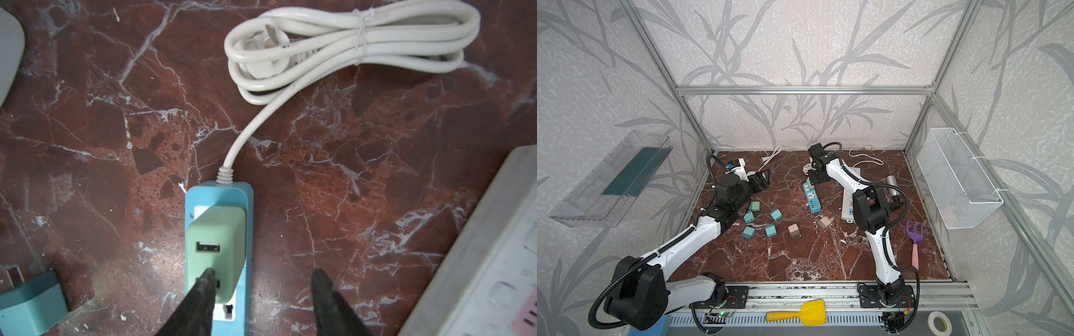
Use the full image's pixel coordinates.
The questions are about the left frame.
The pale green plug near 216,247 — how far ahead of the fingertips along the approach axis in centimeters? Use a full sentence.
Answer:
Along where the gripper points, the separation between its tips and the pale green plug near 216,247 is 0.9 cm.
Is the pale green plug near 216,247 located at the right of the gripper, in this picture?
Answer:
No.
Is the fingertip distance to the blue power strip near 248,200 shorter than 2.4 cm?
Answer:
No.
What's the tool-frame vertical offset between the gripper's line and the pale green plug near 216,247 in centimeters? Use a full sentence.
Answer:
Viewed through the wrist-mounted camera, the pale green plug near 216,247 is displaced vertically from the gripper's boresight by 0.9 cm up.
